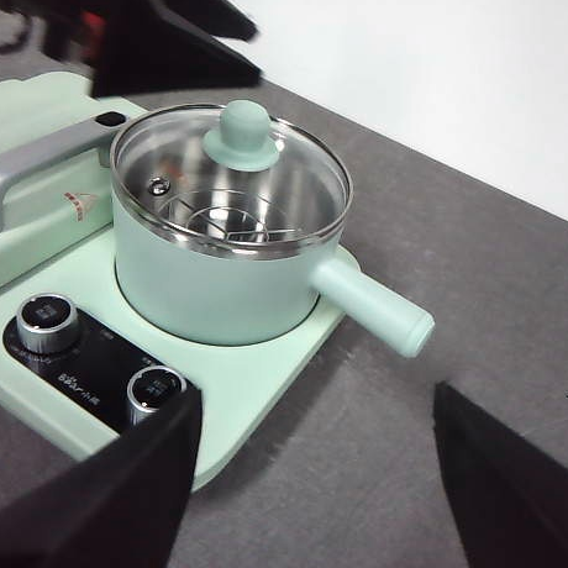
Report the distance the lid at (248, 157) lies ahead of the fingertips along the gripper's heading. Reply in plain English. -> About 24.1 cm, forward only.
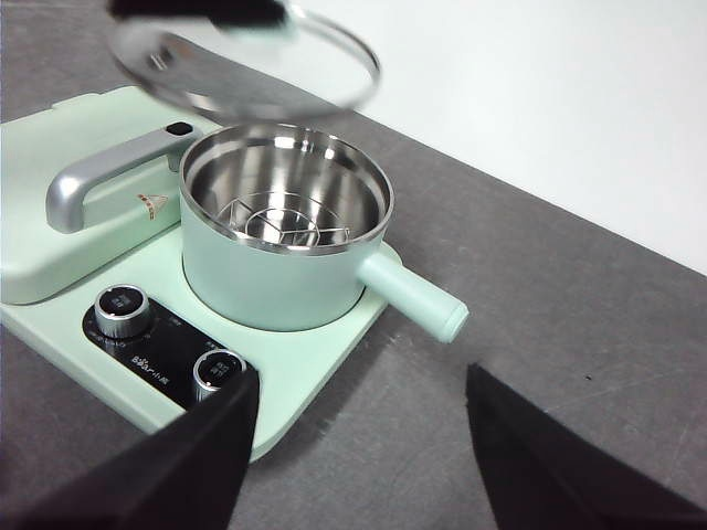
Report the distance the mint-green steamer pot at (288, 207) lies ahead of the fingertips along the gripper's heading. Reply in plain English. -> About 30.7 cm, forward only.
